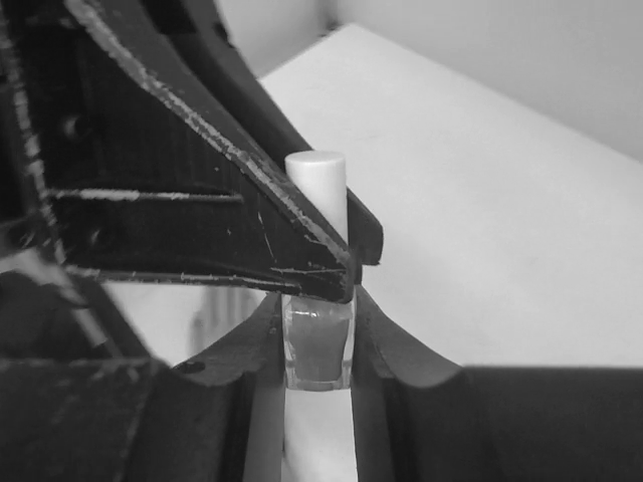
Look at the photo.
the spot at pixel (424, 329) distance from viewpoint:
481 millimeters
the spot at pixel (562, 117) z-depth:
634 millimeters
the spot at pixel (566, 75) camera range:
589 millimeters
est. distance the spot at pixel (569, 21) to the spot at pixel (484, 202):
272 millimeters
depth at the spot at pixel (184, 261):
105 millimeters
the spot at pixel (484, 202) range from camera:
569 millimeters
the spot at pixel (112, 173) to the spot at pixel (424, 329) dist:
439 millimeters
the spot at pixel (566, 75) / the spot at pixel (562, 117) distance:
70 millimeters
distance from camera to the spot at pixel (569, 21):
540 millimeters
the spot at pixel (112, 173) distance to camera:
99 millimeters
